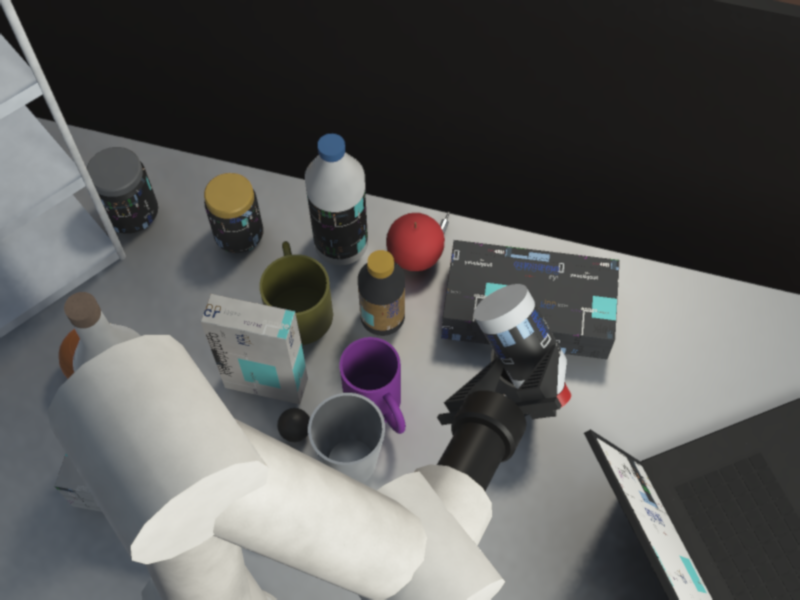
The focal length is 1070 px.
the mug near (299,292) camera distance: 1.3 m
depth of the surface at (549,279): 1.3 m
distant one of the box near (256,348), the surface at (308,526): the box near (256,348)
